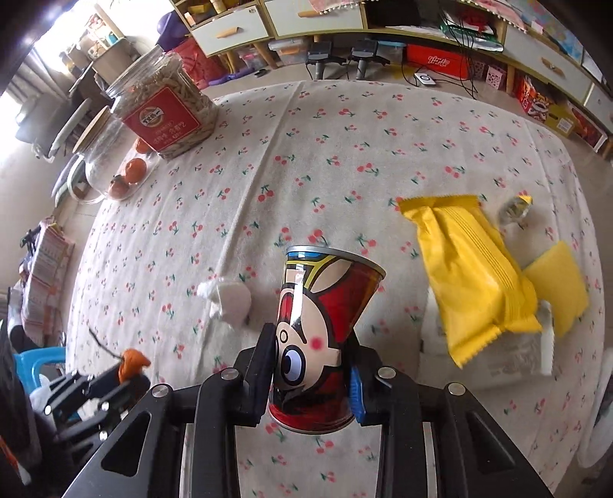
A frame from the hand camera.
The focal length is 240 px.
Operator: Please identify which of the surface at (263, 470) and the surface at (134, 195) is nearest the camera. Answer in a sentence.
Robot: Pretty sure it's the surface at (263, 470).
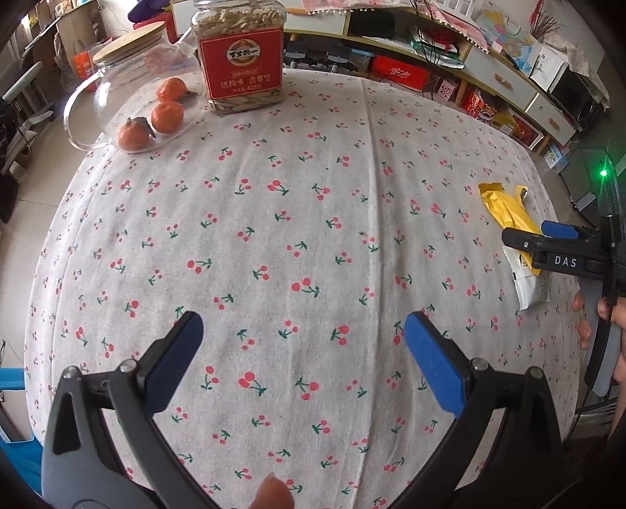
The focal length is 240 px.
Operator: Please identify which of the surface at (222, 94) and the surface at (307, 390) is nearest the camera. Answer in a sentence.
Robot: Pretty sure it's the surface at (307, 390).
